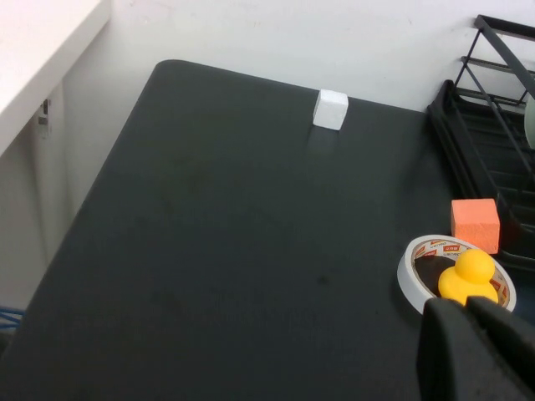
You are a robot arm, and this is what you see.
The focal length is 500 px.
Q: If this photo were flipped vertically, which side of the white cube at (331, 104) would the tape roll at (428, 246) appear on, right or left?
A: Right
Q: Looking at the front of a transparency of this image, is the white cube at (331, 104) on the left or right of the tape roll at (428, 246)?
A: Left
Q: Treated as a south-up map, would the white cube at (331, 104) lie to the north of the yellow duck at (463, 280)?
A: No
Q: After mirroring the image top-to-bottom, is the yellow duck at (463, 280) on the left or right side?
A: Right
